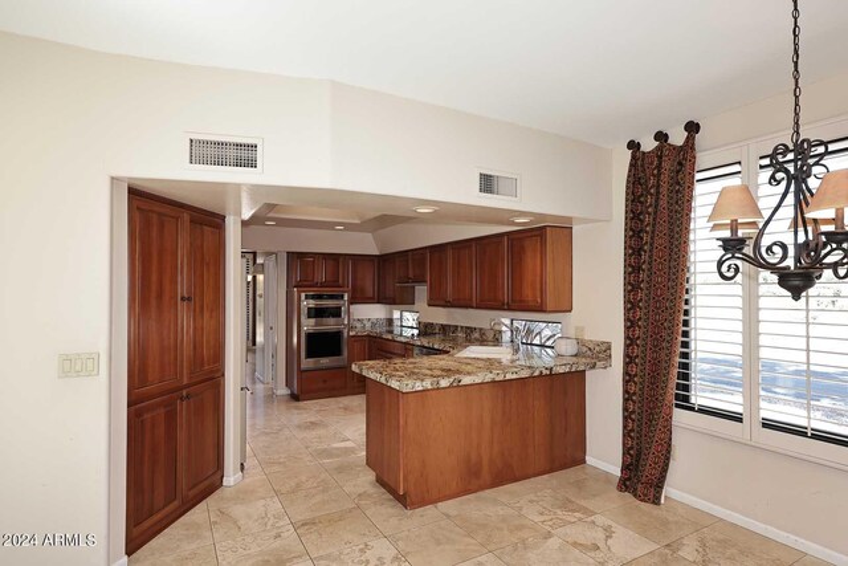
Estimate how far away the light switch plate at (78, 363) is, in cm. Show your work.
Edge pixels: (57, 365), (99, 364)
Real size ~ 21.4 cm
Apparent size = sqrt((99 - 57)**2 + (365 - 364)**2) = 42 px
Focal length ~ 460 px
Distance = focal length * real size / apparent size = 460 * 21.4 / 42 = 234.4 cm
